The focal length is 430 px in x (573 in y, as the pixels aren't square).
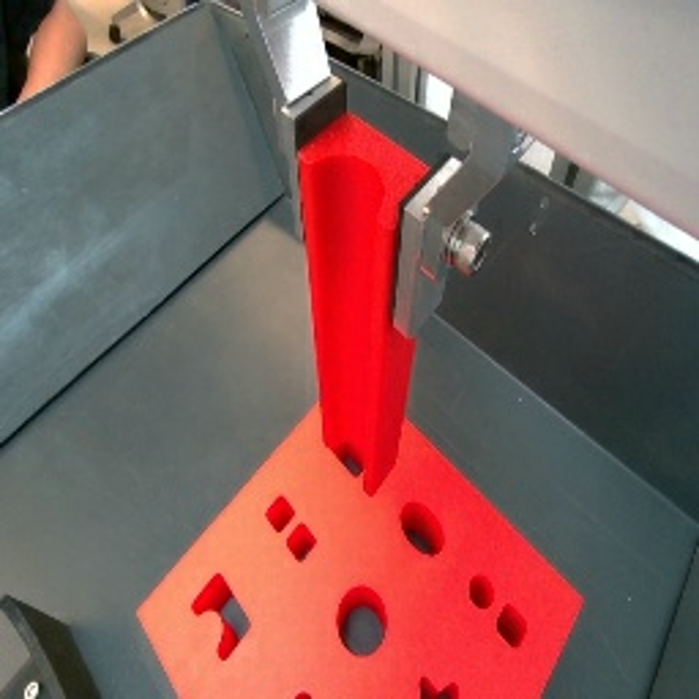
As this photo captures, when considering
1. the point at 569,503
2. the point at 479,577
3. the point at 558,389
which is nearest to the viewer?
the point at 479,577

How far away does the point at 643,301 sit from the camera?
29.6 cm

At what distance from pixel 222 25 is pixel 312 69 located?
48.3 cm

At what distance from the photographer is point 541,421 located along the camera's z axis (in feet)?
1.350

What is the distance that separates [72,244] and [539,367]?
1.618 feet

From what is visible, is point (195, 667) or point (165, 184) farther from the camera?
point (165, 184)

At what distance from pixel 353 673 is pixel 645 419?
0.904 ft

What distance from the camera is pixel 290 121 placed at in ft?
0.414

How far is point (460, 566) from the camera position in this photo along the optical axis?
308 mm

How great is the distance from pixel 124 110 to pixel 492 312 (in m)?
0.443

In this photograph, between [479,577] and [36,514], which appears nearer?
[479,577]

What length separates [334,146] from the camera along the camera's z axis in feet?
0.430

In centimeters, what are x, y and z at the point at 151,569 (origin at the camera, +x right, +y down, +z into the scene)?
(-16.4, 14.3, 36.5)

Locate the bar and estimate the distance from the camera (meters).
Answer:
[356,329], 0.175 meters

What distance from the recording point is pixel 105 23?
119.2 cm

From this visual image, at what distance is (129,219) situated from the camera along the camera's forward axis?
0.486 meters

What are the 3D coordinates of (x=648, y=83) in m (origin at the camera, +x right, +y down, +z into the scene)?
(0.043, -0.028, 0.060)

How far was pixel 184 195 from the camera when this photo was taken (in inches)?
20.31
